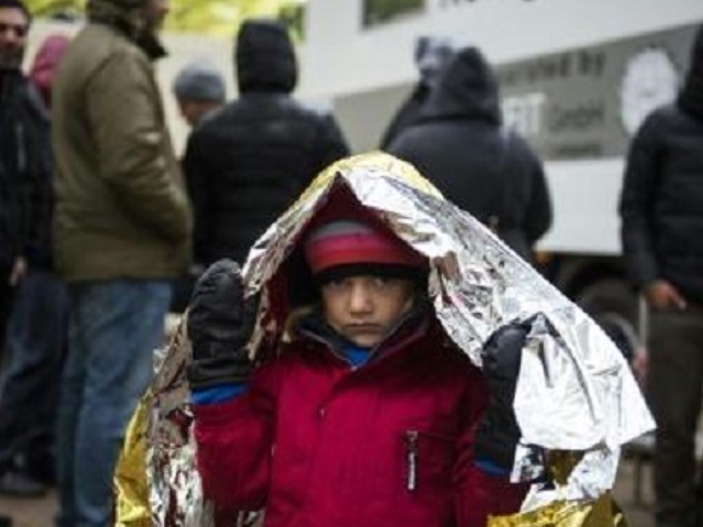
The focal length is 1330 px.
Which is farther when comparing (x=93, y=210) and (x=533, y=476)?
(x=93, y=210)

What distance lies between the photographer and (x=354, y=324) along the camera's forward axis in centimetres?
244

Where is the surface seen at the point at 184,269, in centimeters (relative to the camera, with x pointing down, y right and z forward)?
(2, -59, 471)

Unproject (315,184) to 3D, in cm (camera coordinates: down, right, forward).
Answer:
(-15, -7, 248)

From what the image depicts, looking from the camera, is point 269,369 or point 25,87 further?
point 25,87

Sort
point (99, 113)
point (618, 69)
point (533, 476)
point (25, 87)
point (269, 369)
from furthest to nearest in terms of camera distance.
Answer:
1. point (618, 69)
2. point (25, 87)
3. point (99, 113)
4. point (269, 369)
5. point (533, 476)

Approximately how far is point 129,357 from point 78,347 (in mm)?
252

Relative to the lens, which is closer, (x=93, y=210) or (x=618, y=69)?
(x=93, y=210)

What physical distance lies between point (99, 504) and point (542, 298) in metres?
2.74

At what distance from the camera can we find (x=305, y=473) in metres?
2.35

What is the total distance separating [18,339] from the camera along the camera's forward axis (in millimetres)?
6048

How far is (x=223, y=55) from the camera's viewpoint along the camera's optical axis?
1504cm

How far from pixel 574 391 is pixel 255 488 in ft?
2.09

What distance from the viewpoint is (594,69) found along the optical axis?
7103 mm

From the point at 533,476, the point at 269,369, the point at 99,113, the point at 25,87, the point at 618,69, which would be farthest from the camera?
the point at 618,69

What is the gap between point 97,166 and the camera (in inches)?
179

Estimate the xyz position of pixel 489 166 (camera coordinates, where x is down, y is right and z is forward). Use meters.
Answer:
(-0.36, 0.52, 5.00)

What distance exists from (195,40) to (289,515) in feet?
42.7

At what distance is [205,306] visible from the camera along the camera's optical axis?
2.27 m

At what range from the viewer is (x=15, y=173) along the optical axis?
17.2 feet

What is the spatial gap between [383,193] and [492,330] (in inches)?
12.3

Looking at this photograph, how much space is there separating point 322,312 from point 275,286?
119 mm

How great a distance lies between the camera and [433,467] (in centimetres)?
233
